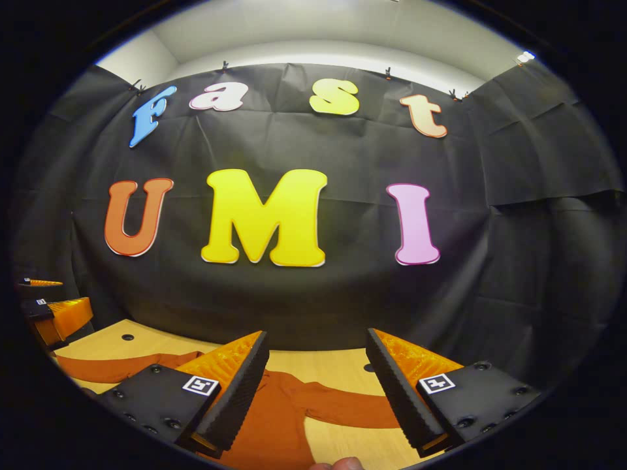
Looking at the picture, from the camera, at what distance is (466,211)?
63.4 cm

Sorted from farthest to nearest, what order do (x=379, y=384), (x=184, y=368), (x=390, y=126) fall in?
(x=390, y=126), (x=379, y=384), (x=184, y=368)

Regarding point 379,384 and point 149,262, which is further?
point 149,262

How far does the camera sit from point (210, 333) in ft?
1.836

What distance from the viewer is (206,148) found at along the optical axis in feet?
1.848

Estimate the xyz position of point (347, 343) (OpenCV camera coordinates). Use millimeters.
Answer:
(114, 412, 611)

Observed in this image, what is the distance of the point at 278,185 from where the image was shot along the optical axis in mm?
571

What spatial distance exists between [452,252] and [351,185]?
1.485 ft

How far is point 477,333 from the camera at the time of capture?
558 mm

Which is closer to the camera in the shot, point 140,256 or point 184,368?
point 184,368

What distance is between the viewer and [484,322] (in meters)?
0.548

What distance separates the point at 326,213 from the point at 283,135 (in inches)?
12.91

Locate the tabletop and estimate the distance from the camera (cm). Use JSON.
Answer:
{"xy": [330, 362], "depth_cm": 53.7}

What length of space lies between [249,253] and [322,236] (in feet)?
0.683

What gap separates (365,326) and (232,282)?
1.455 feet

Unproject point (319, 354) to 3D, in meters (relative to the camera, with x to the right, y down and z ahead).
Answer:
(0.019, 0.446, 0.588)

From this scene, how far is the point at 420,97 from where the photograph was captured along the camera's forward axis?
687mm

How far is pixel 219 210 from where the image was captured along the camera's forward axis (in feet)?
1.790
